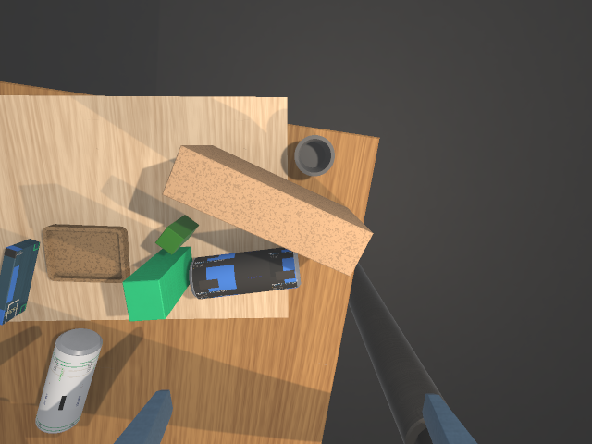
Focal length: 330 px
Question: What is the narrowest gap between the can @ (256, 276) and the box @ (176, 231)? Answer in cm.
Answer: Roughly 2cm

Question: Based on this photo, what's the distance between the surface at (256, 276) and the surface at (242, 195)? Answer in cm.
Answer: Roughly 13cm

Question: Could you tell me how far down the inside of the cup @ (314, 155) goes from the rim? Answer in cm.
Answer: Roughly 3cm

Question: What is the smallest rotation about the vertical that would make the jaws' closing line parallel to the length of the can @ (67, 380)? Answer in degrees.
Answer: Roughly 69°

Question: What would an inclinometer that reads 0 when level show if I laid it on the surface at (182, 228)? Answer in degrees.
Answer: Roughly 90°

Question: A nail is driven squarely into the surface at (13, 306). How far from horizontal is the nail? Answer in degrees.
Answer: Roughly 0°

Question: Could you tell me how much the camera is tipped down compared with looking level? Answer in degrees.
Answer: Roughly 77°

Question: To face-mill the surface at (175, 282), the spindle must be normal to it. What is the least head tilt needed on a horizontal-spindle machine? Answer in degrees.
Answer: Roughly 0°

